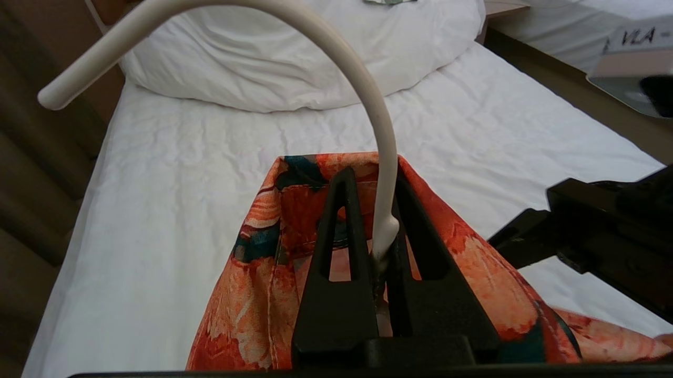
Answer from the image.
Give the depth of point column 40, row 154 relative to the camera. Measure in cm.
141.0 cm.
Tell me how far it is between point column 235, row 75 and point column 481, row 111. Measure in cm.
It comes to 64.6 cm.
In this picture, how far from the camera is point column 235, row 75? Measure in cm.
It's about 92.3 cm away.
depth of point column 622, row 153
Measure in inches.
Point column 622, row 153 sits about 27.1 in away.
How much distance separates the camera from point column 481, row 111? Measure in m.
About 0.836 m from the camera.
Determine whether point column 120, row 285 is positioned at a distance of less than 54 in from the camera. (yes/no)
yes
